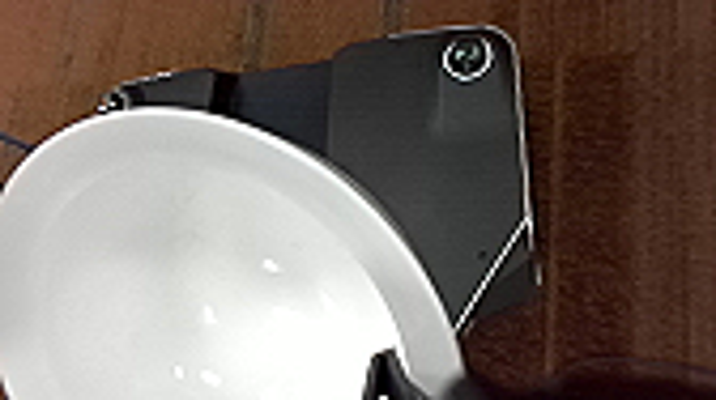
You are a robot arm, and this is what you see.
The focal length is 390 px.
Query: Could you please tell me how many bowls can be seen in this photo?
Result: There is one bowl in view.
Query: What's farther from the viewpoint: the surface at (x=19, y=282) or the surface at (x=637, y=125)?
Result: The surface at (x=637, y=125).
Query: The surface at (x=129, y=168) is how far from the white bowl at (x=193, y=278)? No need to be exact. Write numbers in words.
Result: Five centimetres.
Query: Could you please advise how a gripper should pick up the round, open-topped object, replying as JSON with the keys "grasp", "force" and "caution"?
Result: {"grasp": "pinch the rim with one finger inside and one outside", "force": "gentle but firm", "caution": "keep it level and avoid knocking the dark object beside it"}
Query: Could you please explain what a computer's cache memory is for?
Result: Cache memory keeps frequently used data close to the processor so that it can be reached more quickly.
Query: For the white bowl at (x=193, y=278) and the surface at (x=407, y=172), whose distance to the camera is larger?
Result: The surface at (x=407, y=172).
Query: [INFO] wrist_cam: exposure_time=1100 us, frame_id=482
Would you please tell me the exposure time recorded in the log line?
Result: 1100 us
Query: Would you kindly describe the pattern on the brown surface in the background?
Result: It has a streaky, wood-like grain with some darker lines running across it.
